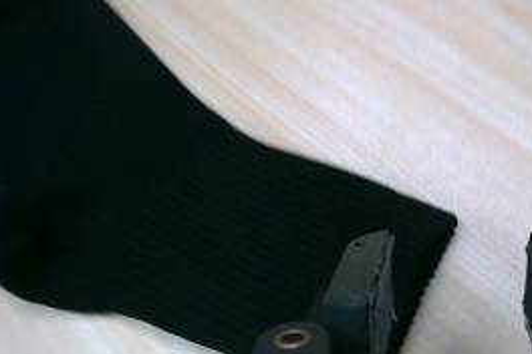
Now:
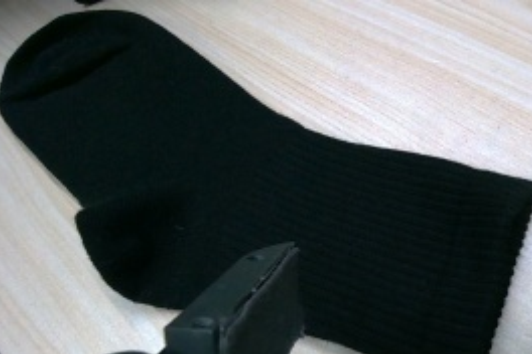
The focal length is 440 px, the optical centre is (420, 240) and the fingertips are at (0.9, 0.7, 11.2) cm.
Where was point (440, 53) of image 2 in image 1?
[411, 53]
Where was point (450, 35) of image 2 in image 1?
[423, 32]
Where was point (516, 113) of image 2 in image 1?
[481, 129]
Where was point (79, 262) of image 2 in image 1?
out of view
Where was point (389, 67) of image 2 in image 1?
[357, 62]
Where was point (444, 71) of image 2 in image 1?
[413, 74]
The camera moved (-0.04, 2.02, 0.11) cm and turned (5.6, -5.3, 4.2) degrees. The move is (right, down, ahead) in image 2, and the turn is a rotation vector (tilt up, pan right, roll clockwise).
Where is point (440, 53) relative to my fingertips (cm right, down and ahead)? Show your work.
Same point in image 1: (411, 53)
Lens distortion: small
Without the rotation = (411, 53) rotated by (-5.6, 5.3, -4.2) degrees = (440, 101)
Parallax in y = 101 - 53 = 48 px
Pixels from centre = 101 - 240 = -139 px
Depth = (focal length × move down - pixels from centre × move ahead) / parallax = (440 × 2.02 - (-139) × 0.11) / 48 = (888.8 - (-15.29)) / 48 = 904.09 / 48 = 18.8 cm
Right of the camera = (x - centre x) × depth / focal length = (440 - 420) × 18.8 / 440 = 0.9 cm
Down from the camera = (y - centre y) × depth / focal length = (53 - 240) × 18.8 / 440 = -8.0 cm
From the fingertips = (right, down, depth) - fingertips = (0.9, -8.0, 18.8) - (0.9, 0.7, 11.2) = (0.0, -8.7, 7.6) cm
Would the fingertips close on that exact spot? no
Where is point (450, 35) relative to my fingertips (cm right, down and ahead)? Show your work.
Same point in image 1: (423, 32)
Lens distortion: small
Without the rotation = (423, 32) rotated by (-5.6, 5.3, -4.2) degrees = (450, 81)
Parallax in y = 81 - 35 = 46 px
Pixels from centre = 81 - 240 = -159 px
Depth = (focal length × move down - pixels from centre × move ahead) / parallax = (440 × 2.02 - (-159) × 0.11) / 46 = (888.8 - (-17.49)) / 46 = 906.29 / 46 = 19.7 cm
Right of the camera = (x - centre x) × depth / focal length = (450 - 420) × 19.7 / 440 = 1.3 cm
Down from the camera = (y - centre y) × depth / focal length = (35 - 240) × 19.7 / 440 = -9.2 cm
From the fingertips = (right, down, depth) - fingertips = (1.3, -9.2, 19.7) - (0.9, 0.7, 11.2) = (0.4, -9.9, 8.5) cm
Would the fingertips close on that exact spot? no
